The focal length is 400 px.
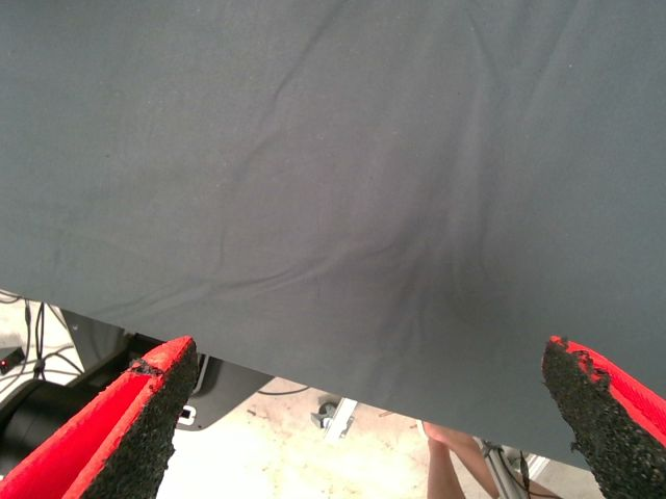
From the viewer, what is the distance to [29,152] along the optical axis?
274 millimetres

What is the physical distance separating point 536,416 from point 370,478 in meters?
1.422

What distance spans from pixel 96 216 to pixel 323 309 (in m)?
0.180

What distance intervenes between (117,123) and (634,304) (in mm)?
407

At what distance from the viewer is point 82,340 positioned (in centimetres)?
94.3

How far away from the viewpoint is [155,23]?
0.251 m

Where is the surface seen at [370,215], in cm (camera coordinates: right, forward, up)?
(2.3, 28.9, 2.0)

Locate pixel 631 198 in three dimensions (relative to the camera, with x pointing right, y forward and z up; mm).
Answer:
(211, 286, 33)

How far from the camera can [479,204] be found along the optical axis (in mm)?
287

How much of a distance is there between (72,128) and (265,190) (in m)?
0.137

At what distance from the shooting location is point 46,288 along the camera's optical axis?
304 mm

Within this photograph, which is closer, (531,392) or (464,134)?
(464,134)

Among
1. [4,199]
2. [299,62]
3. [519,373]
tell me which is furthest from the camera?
[519,373]

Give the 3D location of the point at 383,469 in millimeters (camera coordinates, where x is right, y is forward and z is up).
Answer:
(170, 1533, -873)

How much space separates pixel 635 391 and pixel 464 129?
22.6 centimetres

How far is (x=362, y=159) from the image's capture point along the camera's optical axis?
0.909 ft

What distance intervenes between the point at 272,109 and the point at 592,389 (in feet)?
0.795

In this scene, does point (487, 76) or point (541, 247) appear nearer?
point (487, 76)

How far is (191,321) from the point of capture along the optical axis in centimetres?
31.3

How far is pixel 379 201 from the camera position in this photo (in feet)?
0.938

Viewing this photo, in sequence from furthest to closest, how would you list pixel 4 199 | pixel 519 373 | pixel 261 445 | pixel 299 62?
pixel 261 445
pixel 519 373
pixel 4 199
pixel 299 62

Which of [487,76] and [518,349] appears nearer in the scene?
[487,76]

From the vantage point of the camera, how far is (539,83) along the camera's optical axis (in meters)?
0.262
